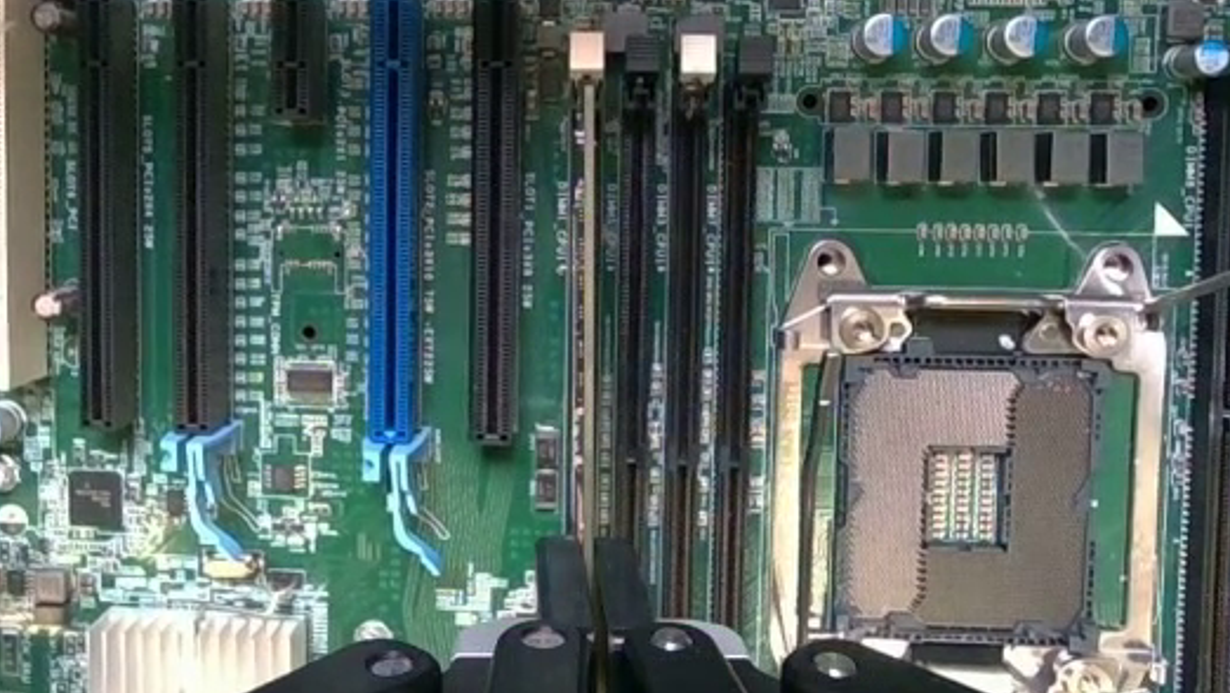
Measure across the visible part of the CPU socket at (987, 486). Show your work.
Actual size ≈ 7.8 cm
Endpoints: (770, 483), (1162, 489)
Apparent size = √((1162 − 770)² + (489 − 483)²) = 392 px
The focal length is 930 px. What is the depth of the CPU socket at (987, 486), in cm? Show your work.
Depth = focal length × actual size ÷ apparent size = 930 × 7.8 ÷ 392 = 18.5 cm
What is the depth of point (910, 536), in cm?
18.7
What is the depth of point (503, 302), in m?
0.189
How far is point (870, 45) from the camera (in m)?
0.178
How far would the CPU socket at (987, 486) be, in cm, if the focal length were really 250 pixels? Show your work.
Depth = focal length × actual size ÷ apparent size = 250 × 7.8 ÷ 392 = 5.0 cm
